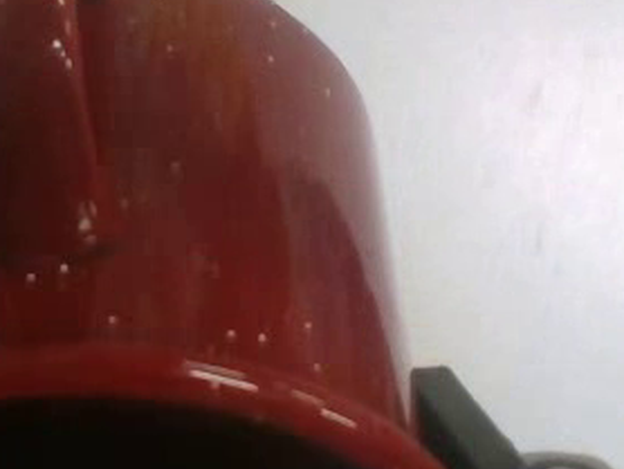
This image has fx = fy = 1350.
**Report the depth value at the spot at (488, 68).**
0.370 meters

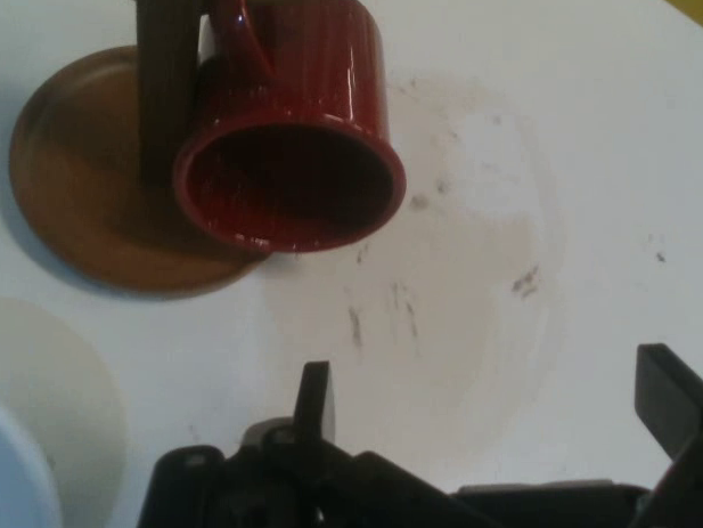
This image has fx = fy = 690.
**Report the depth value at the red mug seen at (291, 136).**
0.351 meters

